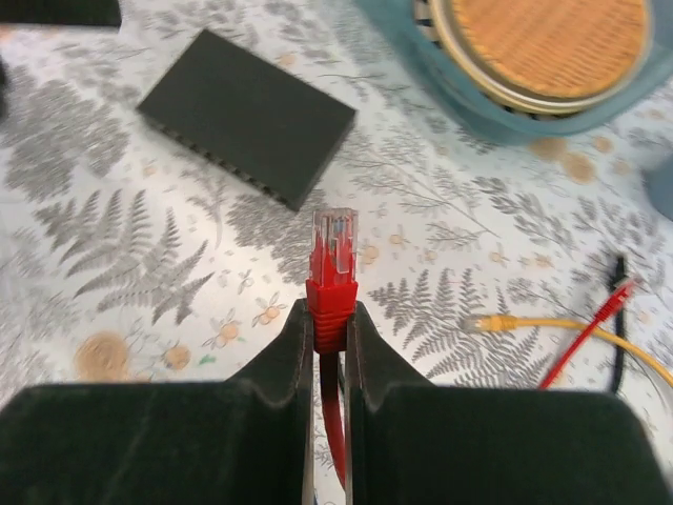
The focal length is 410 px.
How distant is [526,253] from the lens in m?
0.36

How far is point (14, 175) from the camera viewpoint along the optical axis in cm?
34.6

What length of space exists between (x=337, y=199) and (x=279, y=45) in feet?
0.54

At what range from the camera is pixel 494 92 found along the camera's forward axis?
0.34 metres

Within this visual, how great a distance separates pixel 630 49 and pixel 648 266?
191 mm

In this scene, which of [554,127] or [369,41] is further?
[369,41]

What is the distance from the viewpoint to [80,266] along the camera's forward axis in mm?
331

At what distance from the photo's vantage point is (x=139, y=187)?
35.0cm

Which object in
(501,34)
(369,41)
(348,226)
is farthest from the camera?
(369,41)

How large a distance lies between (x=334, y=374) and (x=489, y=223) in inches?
10.95

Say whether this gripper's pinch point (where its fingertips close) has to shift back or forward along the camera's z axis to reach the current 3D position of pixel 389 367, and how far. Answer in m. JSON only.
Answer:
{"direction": "back", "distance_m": 0.063}

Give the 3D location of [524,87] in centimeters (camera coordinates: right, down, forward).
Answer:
(15.5, -14.0, 33.8)

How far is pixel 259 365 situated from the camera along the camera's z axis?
8.7cm

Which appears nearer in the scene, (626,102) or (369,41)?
(626,102)

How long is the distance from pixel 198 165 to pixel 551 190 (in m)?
0.32

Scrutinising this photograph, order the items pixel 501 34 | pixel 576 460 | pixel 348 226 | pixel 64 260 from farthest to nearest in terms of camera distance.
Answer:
pixel 501 34
pixel 64 260
pixel 348 226
pixel 576 460

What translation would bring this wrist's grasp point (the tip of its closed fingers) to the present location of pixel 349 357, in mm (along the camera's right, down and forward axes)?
(4, 4, -54)

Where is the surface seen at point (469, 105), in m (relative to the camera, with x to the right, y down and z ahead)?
(0.114, -0.130, 0.354)

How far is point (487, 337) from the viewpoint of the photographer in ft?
1.11

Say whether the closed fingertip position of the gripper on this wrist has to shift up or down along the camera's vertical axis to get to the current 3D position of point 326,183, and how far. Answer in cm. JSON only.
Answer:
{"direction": "up", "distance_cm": 8.3}

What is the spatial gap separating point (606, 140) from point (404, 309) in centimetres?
26.0

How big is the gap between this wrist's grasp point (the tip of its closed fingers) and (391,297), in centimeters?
19.8

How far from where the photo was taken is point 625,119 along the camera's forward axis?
39.9 centimetres

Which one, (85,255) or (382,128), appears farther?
(382,128)

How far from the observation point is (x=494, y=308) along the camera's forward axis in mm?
345

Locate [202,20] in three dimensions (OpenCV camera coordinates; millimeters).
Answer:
(-130, -228, 394)

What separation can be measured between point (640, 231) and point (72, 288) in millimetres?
491
